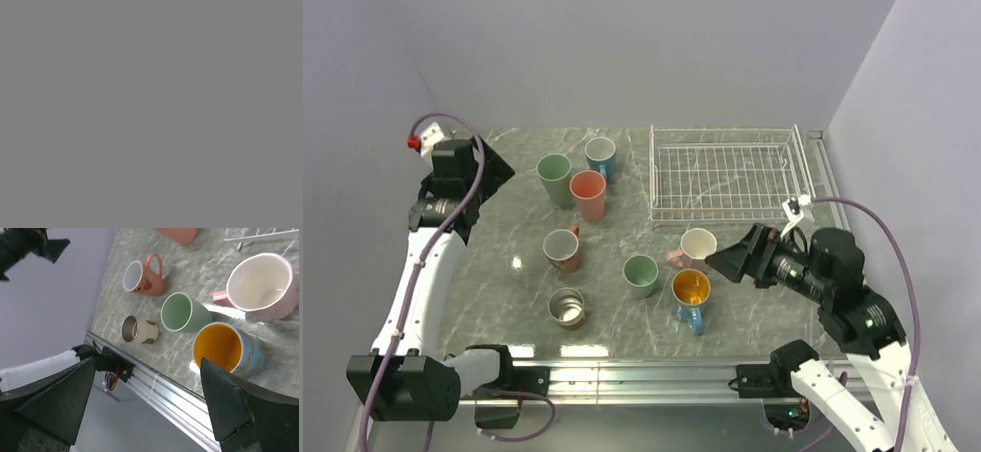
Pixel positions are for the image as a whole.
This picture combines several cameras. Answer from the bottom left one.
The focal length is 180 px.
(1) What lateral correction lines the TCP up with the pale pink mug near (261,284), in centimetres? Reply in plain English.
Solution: I need to move sideways to line up with the pale pink mug near (261,284), and the move is 19.4 centimetres to the right.
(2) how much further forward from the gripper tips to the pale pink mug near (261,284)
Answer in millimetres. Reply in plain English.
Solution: The along-axis distance from the fingertips to the pale pink mug near (261,284) works out to 197 millimetres.
